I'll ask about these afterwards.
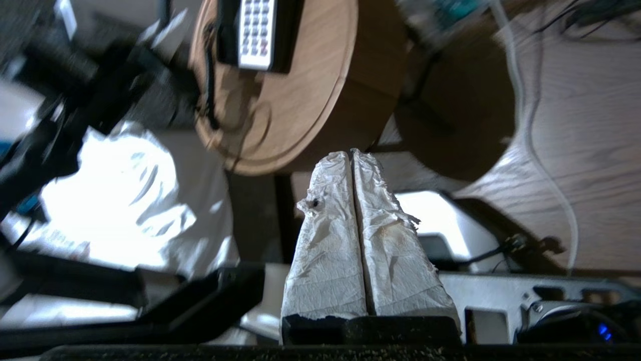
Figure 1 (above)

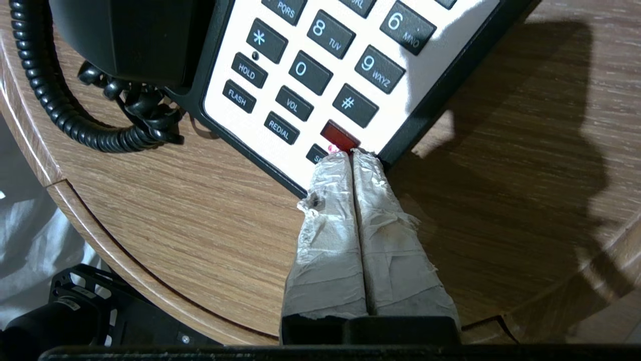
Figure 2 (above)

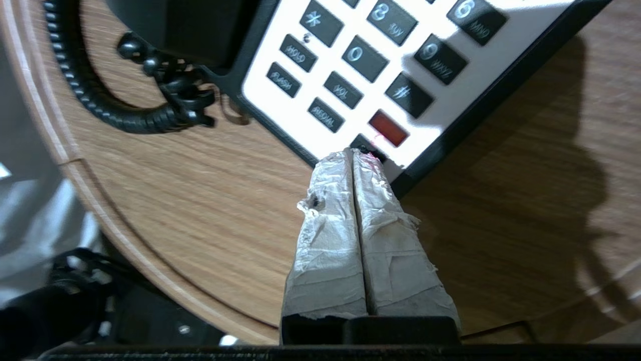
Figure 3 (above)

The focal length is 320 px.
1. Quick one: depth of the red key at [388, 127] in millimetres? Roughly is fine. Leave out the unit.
114
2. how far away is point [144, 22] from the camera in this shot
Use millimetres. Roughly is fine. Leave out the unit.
103
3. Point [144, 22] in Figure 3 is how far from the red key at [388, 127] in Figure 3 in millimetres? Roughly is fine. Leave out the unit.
88
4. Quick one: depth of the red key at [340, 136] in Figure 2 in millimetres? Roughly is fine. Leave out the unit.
118
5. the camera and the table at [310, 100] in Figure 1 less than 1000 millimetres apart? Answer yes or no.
yes
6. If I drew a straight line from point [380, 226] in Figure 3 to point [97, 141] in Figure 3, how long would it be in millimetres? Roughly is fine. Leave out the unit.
213
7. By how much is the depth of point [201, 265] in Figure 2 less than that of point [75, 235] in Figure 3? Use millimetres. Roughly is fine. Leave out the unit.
401
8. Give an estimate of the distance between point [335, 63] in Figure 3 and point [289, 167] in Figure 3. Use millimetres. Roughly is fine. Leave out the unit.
69
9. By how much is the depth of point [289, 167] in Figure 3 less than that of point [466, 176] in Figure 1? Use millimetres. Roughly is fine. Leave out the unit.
711
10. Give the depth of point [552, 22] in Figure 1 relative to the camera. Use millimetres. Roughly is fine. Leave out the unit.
756
